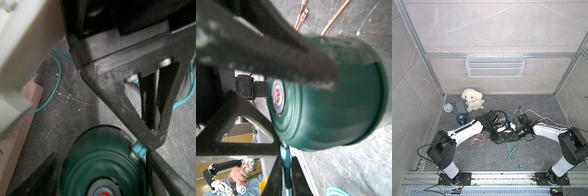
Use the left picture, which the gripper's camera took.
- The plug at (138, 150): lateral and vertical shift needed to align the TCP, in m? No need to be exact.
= 0.03 to the right and 0.01 up
